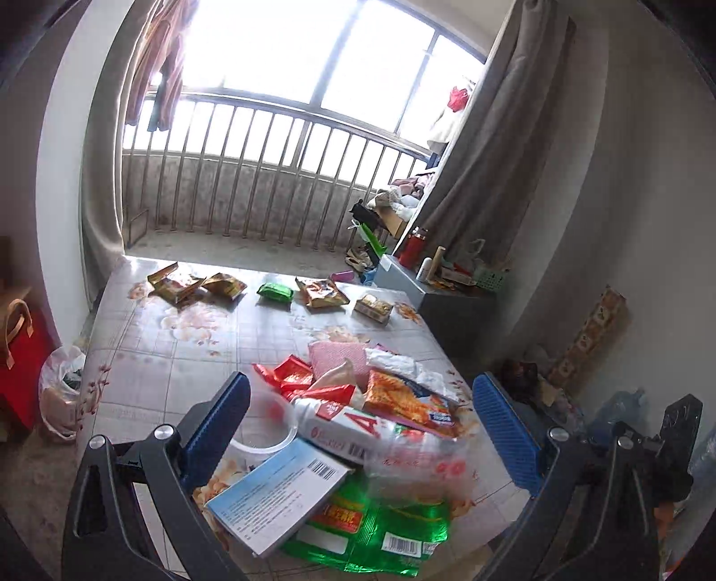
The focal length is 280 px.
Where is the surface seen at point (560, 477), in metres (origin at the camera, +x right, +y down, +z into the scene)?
(0.050, 0.044, 0.044)

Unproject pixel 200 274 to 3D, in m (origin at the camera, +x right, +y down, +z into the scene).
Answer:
(-0.324, -0.057, 0.502)

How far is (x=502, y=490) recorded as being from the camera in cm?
29.5

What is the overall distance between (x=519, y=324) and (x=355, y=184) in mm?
1574

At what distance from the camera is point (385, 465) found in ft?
0.799

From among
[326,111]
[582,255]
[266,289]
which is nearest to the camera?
[266,289]

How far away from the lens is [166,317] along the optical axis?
1.276 ft

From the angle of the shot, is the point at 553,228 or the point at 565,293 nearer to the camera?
the point at 553,228

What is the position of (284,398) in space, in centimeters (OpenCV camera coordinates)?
(-8.6, 11.4, 30.1)

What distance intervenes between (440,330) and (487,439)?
0.858 meters

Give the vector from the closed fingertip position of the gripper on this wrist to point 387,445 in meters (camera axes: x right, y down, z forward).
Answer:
(0.031, 0.115, 0.128)

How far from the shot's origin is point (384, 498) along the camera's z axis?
0.762ft

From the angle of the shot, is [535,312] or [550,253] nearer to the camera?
[550,253]

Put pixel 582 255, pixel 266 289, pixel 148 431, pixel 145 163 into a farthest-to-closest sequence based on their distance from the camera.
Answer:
1. pixel 145 163
2. pixel 582 255
3. pixel 266 289
4. pixel 148 431

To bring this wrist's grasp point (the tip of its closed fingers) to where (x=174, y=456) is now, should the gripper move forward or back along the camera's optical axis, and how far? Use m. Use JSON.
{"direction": "back", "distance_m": 0.074}

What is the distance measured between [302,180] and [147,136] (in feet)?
4.233

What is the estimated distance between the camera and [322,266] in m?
1.983

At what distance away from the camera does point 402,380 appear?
394 millimetres

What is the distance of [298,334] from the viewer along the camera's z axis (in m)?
0.479

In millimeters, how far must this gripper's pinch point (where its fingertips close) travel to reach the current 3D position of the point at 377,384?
233

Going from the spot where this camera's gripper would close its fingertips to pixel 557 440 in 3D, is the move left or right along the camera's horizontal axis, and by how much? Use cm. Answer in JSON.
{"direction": "right", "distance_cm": 5.8}

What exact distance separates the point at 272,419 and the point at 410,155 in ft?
7.348

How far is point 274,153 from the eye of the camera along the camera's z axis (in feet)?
5.647

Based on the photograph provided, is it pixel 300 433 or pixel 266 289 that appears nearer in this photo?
pixel 300 433

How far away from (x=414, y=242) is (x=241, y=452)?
1.082 metres

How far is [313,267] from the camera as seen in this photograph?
6.270 ft

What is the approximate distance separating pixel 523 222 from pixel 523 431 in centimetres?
157.7
